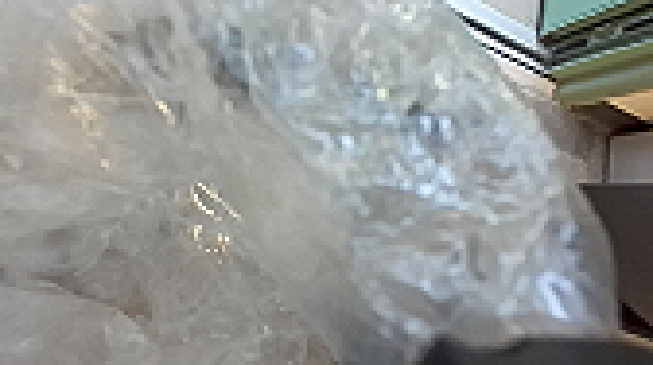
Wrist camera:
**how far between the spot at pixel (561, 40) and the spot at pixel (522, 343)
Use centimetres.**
That's roughly 128.4 centimetres.

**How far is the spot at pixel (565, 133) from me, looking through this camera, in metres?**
It's roughly 1.160 metres from the lens.

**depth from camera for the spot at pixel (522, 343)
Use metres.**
Depth: 0.104 metres.

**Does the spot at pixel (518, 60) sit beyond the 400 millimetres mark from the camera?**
yes

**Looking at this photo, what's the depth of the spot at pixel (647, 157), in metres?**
About 1.177 metres from the camera.

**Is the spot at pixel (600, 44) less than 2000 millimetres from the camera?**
yes

